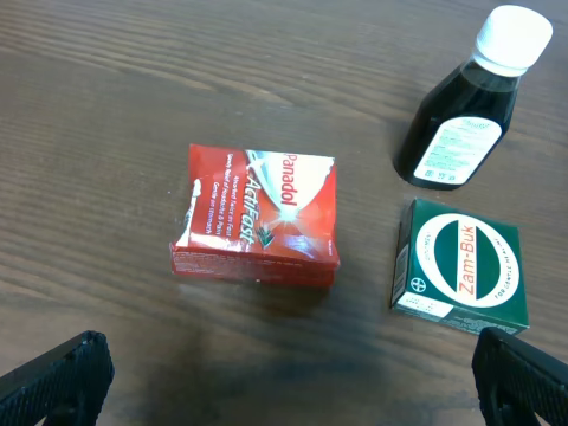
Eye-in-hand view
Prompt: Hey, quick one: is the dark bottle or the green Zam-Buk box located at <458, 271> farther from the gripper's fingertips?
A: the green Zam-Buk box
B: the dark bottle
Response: B

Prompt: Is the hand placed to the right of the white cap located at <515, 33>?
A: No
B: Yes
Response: A

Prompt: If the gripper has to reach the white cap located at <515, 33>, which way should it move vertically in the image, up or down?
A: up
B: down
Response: A

